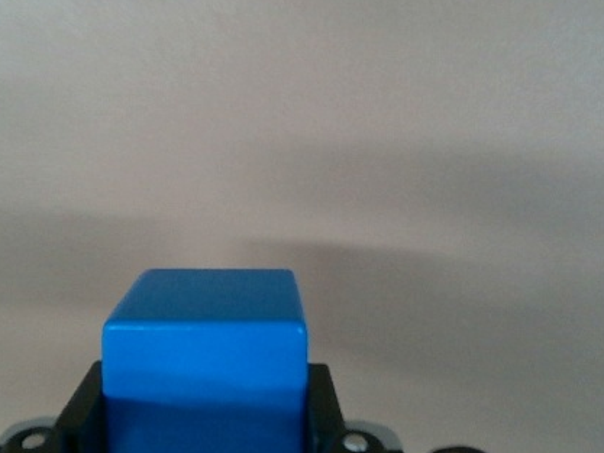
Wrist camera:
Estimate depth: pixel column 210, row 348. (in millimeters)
131
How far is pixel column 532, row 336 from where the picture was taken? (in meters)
0.295
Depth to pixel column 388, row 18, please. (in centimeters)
25.0
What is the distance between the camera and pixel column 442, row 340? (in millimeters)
295
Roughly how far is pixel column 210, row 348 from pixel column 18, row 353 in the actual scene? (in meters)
0.209
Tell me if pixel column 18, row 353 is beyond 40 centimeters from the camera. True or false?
False.
